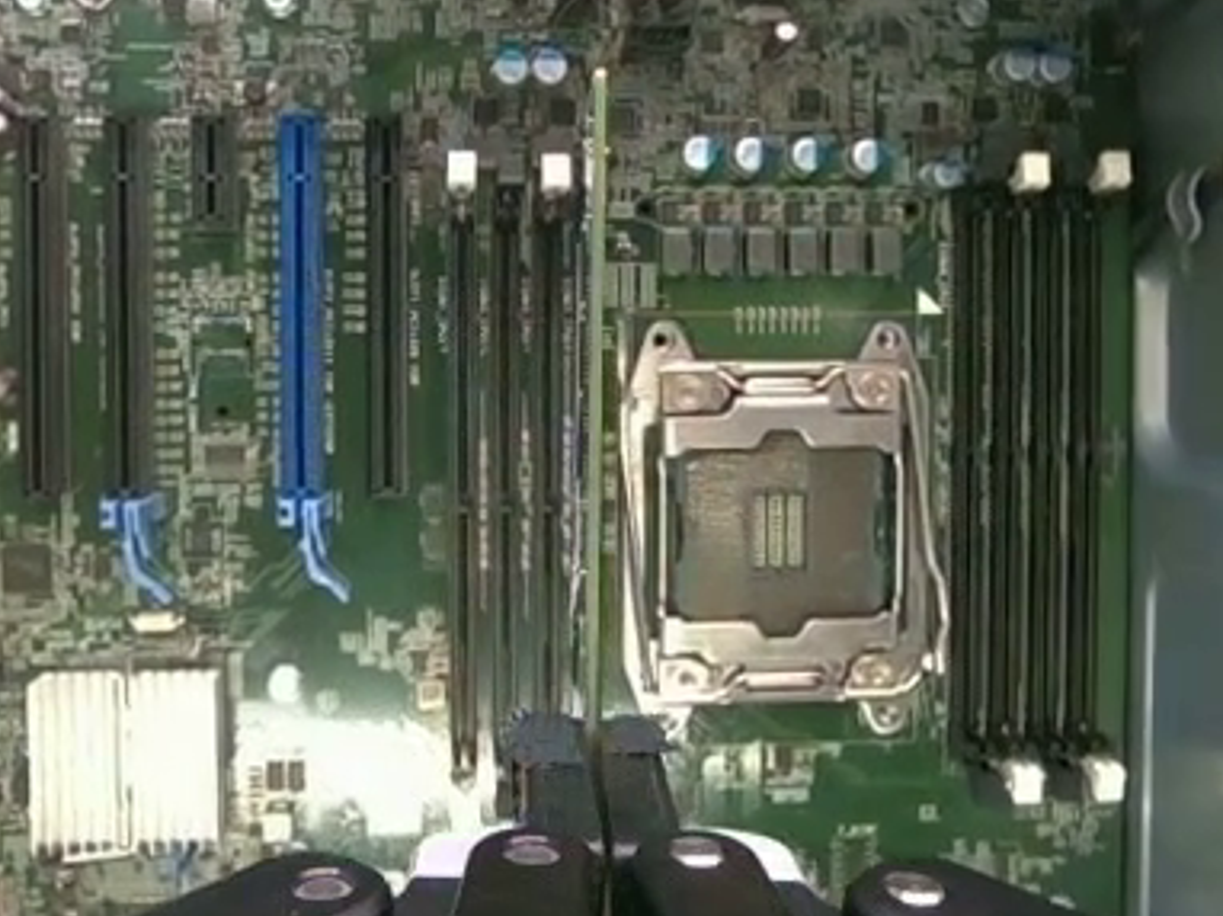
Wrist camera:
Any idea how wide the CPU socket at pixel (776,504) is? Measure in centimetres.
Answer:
I'd estimate 7.6 centimetres.
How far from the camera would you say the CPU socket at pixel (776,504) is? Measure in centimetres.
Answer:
31.2 centimetres.
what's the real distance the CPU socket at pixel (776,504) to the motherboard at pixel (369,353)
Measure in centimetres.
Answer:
Around 10.7 centimetres.
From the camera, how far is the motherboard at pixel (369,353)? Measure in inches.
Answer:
Somewhere near 12.1 inches.
